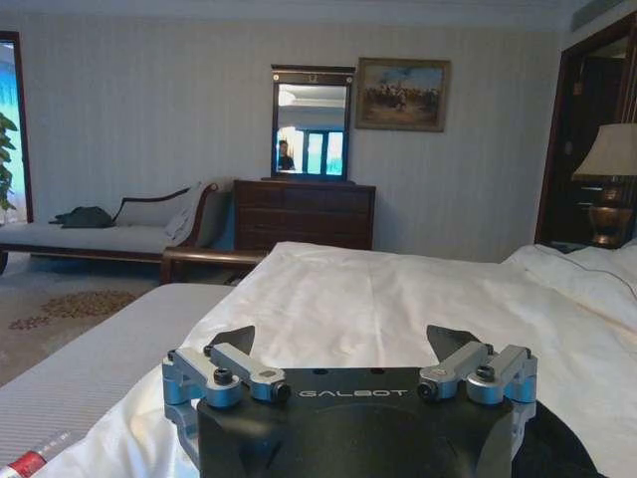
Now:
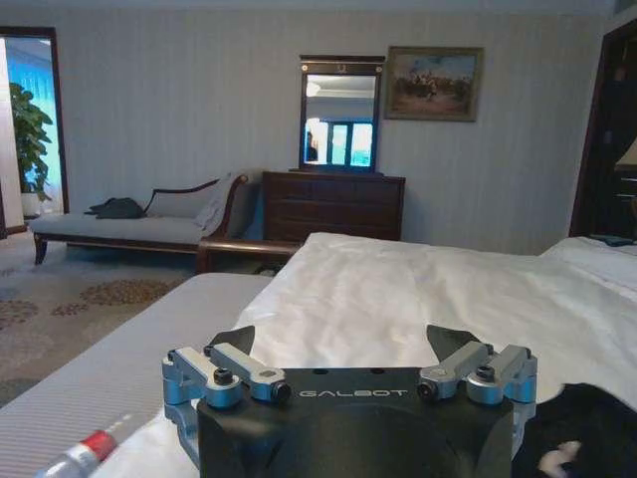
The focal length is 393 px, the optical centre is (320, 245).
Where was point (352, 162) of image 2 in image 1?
[328, 171]
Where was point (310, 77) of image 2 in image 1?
[281, 86]
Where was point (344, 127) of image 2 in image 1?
[320, 136]
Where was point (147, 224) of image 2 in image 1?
[116, 233]
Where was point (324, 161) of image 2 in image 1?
[300, 170]
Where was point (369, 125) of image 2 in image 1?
[341, 135]
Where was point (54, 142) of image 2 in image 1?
[18, 149]
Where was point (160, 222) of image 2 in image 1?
[129, 231]
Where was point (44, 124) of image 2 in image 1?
[8, 131]
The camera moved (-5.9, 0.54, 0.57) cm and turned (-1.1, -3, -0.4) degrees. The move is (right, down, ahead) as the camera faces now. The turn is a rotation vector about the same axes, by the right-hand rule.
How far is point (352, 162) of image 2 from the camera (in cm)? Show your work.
Match in image 1: (328, 171)
Lens distortion: small
Corrected for the turn = (328, 171) rotated by (1.1, 3, 0.4) degrees = (349, 163)
Shift in x = 349 - 352 = -3 px, too small to triangulate
Depth: about 350.8 cm
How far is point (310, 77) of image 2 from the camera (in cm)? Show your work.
Match in image 1: (281, 86)
Lens distortion: small
Corrected for the turn = (281, 86) rotated by (1.1, 3, 0.4) degrees = (303, 78)
Shift in x = 303 - 310 = -7 px, too small to triangulate
Depth: about 339.2 cm
